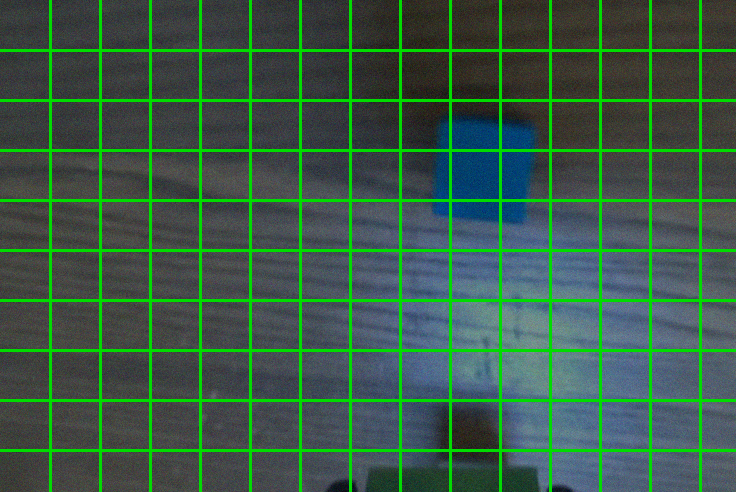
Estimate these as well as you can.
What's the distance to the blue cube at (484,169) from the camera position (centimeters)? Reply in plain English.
Depth: 17.7 cm.
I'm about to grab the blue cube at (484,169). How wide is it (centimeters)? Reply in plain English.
It's about 2.7 cm across.
